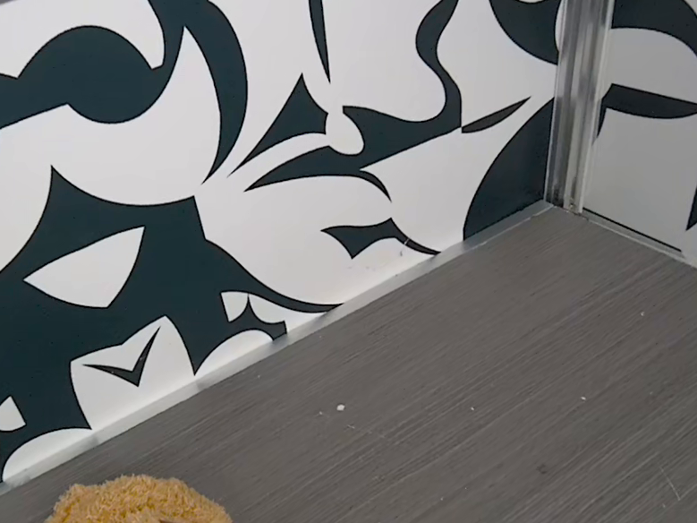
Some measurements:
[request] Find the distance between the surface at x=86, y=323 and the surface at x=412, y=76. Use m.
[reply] Estimated: 0.416 meters.
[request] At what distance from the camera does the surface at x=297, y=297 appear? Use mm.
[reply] It's about 695 millimeters away.
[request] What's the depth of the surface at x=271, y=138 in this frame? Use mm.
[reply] Close to 603 millimeters.
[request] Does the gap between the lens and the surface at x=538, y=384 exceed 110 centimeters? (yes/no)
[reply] no
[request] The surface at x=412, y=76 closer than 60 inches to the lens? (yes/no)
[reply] yes
